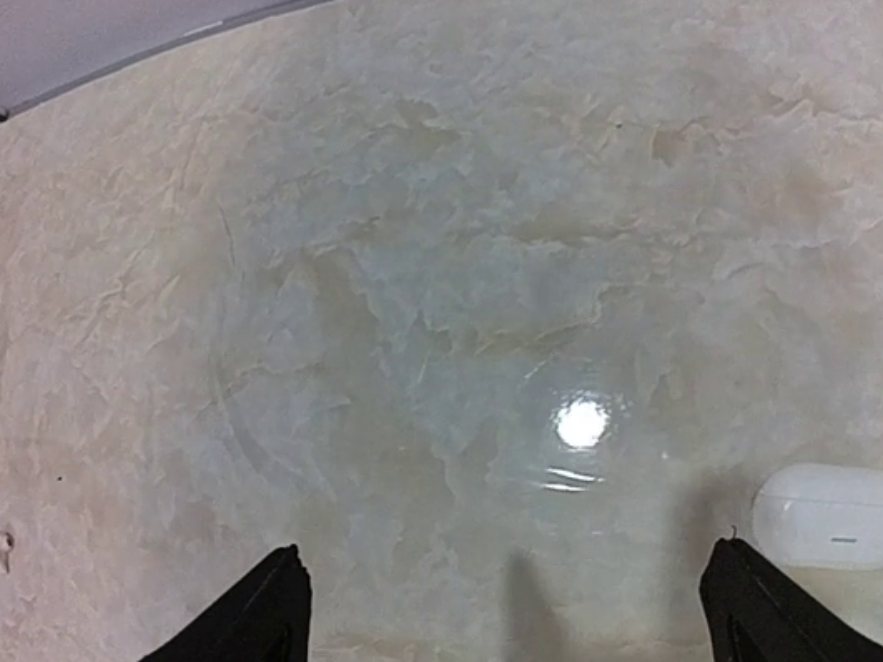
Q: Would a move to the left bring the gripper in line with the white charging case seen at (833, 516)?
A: nope
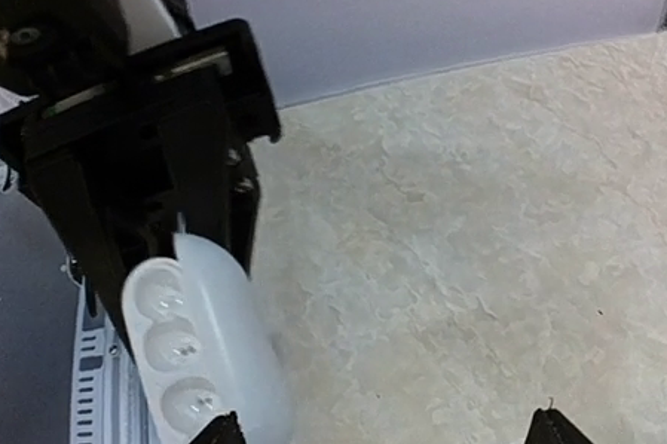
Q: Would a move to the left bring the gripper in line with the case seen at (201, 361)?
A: yep
